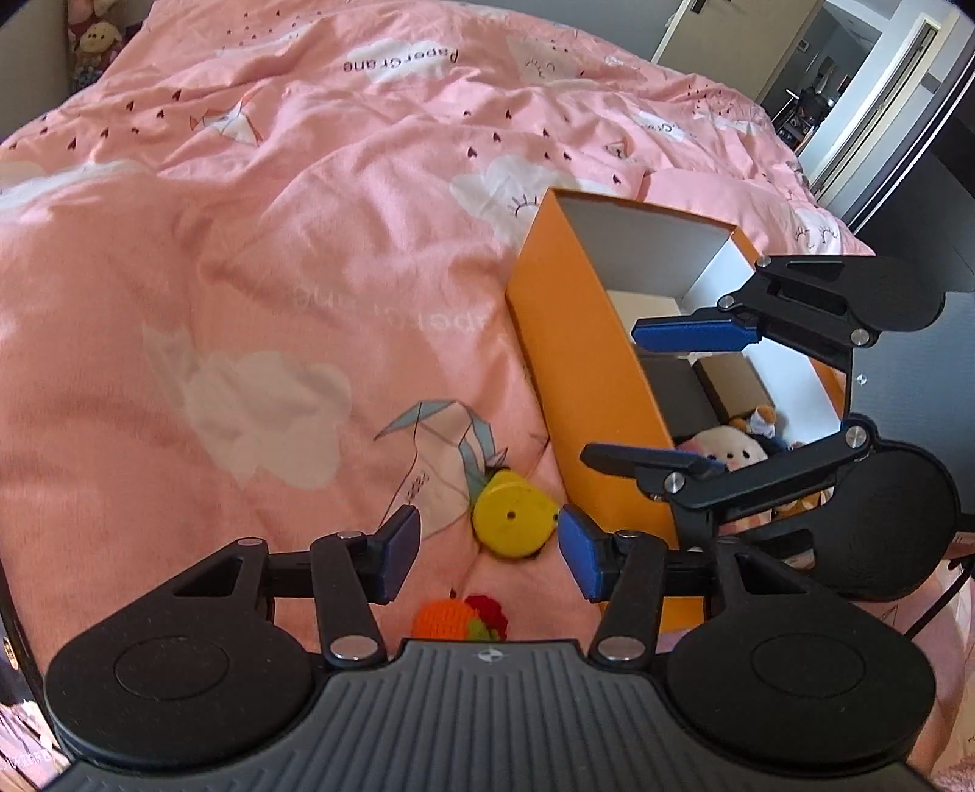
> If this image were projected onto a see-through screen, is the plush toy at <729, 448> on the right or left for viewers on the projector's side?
Right
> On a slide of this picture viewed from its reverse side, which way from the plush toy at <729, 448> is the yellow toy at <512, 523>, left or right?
Right
